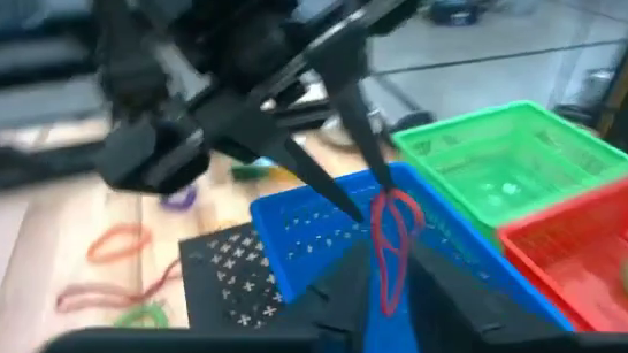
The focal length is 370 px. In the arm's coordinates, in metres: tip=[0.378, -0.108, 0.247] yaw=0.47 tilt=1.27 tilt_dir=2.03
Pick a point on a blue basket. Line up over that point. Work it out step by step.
Blue basket: pixel (308, 232)
Going straight down, the gripper lands: below the image
Gap right in the image: about -0.040 m
Gap up in the image: about 0.108 m
Image right, in the arm's axes = (cos(yaw), sin(yaw)) = (cos(0.47), sin(0.47)) = (0.892, 0.453)
Image up, in the arm's axes = (-sin(yaw), cos(yaw)) = (-0.453, 0.892)
Move = gap right * image right + gap up * image up = -0.040 * (0.892, 0.453) + 0.108 * (-0.453, 0.892) = (-0.085, 0.078) m
Target = tip + move = (0.378, -0.108) + (-0.085, 0.078) = (0.293, -0.030) m
Distance to move = sqrt((-0.085)^2 + 0.078^2) = 0.115 m
Lined up before moving (within 0.02 m)? 0.115 >= 0.02, so no
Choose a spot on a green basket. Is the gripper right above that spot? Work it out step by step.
Green basket: pixel (507, 160)
Going straight down, the gripper lands: below the image
Gap right in the image: about 0.140 m
Gap up in the image: about 0.231 m
Image right, in the arm's axes = (cos(yaw), sin(yaw)) = (cos(0.47), sin(0.47)) = (0.892, 0.453)
Image up, in the arm's axes = (-sin(yaw), cos(yaw)) = (-0.453, 0.892)
Move = gap right * image right + gap up * image up = 0.140 * (0.892, 0.453) + 0.231 * (-0.453, 0.892) = (0.020, 0.269) m
Target = tip + move = (0.378, -0.108) + (0.020, 0.269) = (0.398, 0.161) m
Distance to move = sqrt(0.020^2 + 0.269^2) = 0.270 m
Lined up (within 0.02 m)? 0.270 >= 0.02, so no
